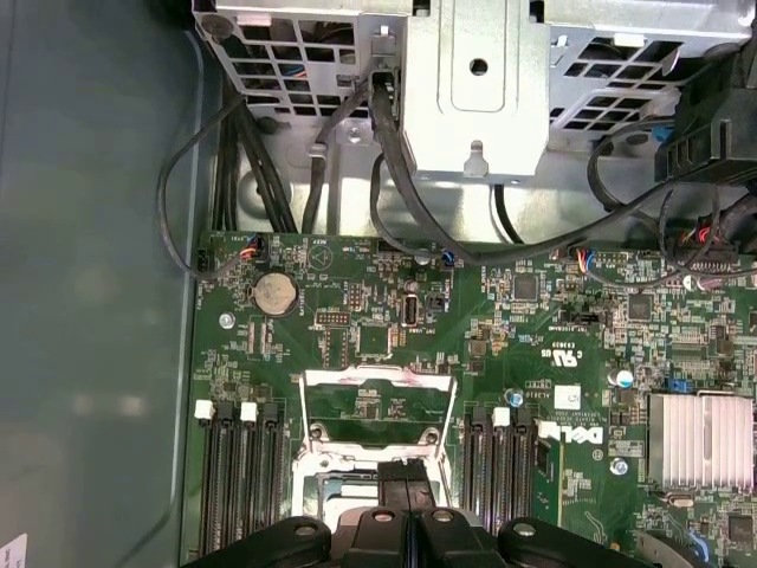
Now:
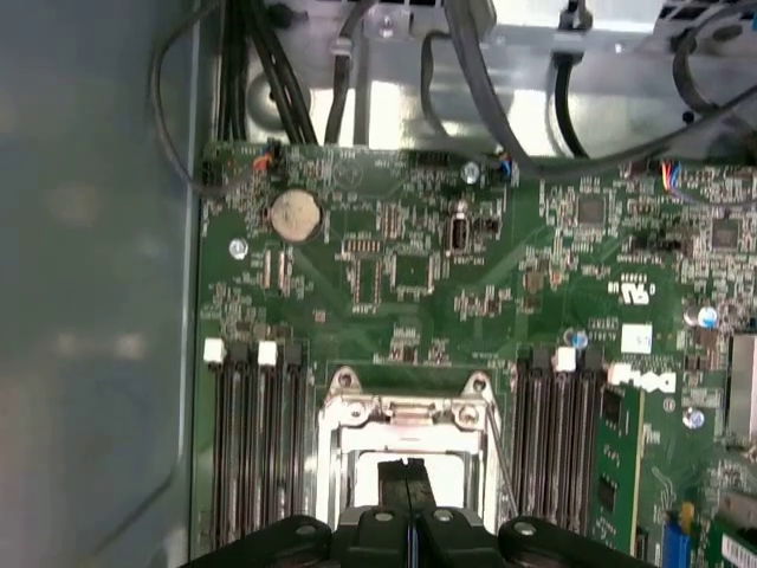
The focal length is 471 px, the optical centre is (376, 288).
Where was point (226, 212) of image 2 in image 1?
[217, 289]
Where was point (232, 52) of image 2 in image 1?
[226, 154]
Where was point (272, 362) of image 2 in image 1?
[253, 419]
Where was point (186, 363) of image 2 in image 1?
[180, 419]
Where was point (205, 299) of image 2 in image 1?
[197, 364]
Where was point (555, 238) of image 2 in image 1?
[495, 311]
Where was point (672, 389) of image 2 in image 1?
[600, 441]
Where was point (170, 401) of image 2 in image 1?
[166, 453]
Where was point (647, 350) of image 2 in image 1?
[577, 407]
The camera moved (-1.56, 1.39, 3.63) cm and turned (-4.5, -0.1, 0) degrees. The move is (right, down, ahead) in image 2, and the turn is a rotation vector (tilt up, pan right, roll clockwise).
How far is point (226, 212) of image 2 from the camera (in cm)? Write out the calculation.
Same point in image 1: (217, 289)
Lens distortion: small
Corrected for the turn = (217, 289) rotated by (4.5, 0.1, 0) degrees = (217, 252)
Parallax in y = 252 − 212 = 40 px
Pixels from centre = 252 − 288 = -36 px
Depth = (focal length × move down − pixels from centre × move ahead) / parallax = (471 × 1.39 − (-36) × 3.63) / 40 = (654.69 − (-130.68)) / 40 = 785.37 / 40 = 19.6 cm
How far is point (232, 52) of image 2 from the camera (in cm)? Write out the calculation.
Same point in image 1: (226, 154)
Lens distortion: small
Corrected for the turn = (226, 154) rotated by (4.5, 0.1, 0) degrees = (223, 113)
Parallax in y = 113 − 52 = 61 px
Pixels from centre = 113 − 288 = -175 px
Depth = (focal length × move down − pixels from centre × move ahead) / parallax = (471 × 1.39 − (-175) × 3.63) / 61 = (654.69 − (-635.25)) / 61 = 1289.94 / 61 = 21.1 cm
